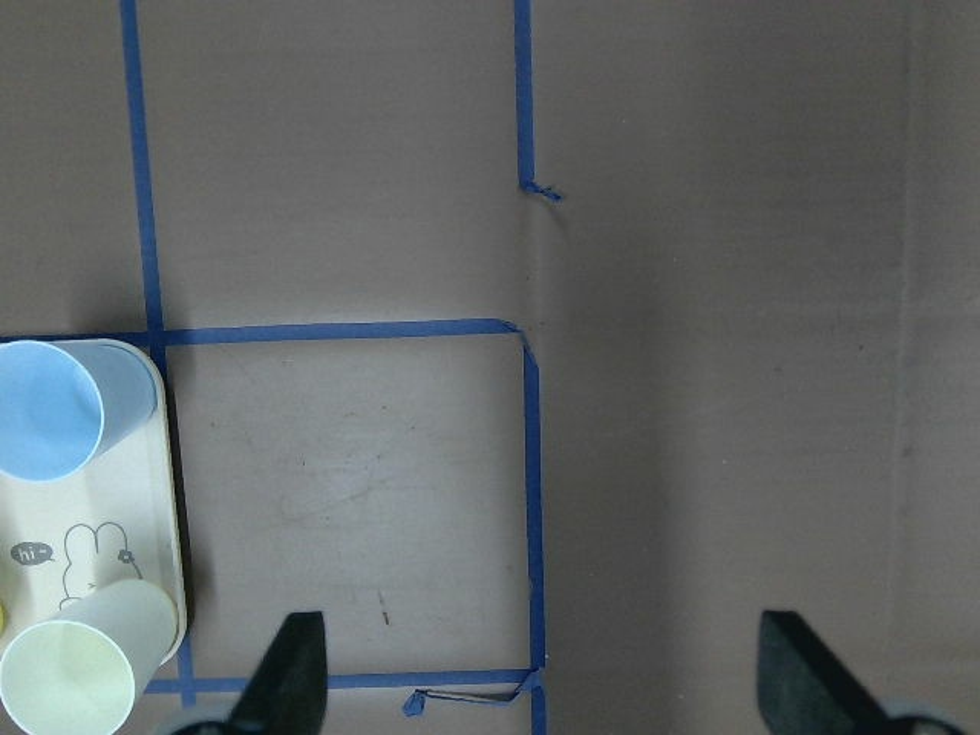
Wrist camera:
Compared with the jaws, the white cup located at (77, 669) is off to the left.
The forward offset of the white cup located at (77, 669) from the gripper's fingertips along the approach axis is 267 mm.
To point straight at the white cup located at (77, 669), the robot's hand shifts in its camera picture down.
